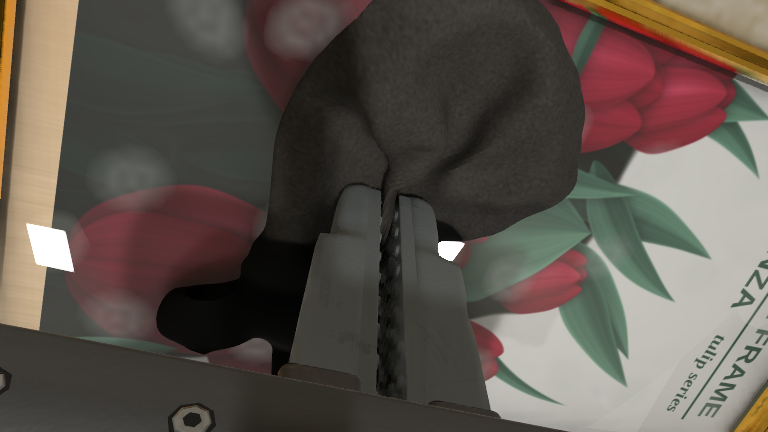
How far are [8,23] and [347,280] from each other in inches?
3.59

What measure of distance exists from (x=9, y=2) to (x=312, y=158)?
0.072 meters

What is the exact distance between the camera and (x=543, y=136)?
136 mm

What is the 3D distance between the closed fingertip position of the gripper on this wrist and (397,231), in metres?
0.020

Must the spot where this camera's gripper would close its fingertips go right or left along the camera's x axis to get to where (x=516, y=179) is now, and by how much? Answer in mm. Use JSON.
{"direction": "right", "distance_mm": 36}

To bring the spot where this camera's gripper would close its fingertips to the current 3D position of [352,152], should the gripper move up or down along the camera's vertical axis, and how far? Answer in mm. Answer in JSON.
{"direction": "up", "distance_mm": 19}

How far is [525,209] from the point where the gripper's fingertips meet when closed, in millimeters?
43

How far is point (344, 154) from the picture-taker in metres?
0.144

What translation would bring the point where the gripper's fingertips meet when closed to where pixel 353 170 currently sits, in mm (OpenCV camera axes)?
(-8, -14, -5)

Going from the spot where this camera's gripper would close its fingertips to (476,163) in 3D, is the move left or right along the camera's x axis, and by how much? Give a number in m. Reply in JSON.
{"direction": "right", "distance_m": 0.025}

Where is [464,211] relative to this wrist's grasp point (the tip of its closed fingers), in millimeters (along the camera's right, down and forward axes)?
(24, -3, 5)

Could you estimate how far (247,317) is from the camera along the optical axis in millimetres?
151

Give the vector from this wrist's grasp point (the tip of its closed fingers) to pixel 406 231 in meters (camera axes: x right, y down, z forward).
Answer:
(0.006, 0.002, -0.022)

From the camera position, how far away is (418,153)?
5.38 inches

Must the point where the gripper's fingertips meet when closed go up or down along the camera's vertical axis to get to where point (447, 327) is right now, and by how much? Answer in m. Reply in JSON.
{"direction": "down", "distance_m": 0.019}

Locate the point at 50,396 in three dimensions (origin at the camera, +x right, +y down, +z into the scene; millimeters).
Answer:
(-34, 18, 54)

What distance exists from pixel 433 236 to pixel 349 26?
2.11 inches

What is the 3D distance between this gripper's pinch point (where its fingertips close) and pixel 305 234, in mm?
22

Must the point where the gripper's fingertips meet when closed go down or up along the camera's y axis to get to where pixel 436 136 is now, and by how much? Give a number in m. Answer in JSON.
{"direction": "up", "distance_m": 0.021}

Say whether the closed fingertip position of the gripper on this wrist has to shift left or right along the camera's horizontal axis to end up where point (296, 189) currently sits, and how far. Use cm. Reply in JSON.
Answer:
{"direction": "left", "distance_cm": 2.2}
